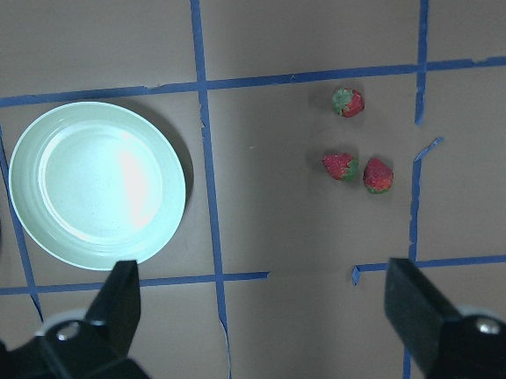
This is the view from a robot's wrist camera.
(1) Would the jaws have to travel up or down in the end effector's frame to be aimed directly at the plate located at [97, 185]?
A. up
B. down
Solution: B
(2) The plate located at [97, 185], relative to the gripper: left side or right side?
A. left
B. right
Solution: A
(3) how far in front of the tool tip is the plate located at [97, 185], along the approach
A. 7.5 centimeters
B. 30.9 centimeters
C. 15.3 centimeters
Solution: B
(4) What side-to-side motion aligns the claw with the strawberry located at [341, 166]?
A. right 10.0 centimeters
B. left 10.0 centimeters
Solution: A
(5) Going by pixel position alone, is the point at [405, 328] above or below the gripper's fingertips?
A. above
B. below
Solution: B
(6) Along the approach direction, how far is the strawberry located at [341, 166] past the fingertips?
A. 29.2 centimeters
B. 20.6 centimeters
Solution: A
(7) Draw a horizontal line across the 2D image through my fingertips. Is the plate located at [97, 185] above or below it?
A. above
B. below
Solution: A
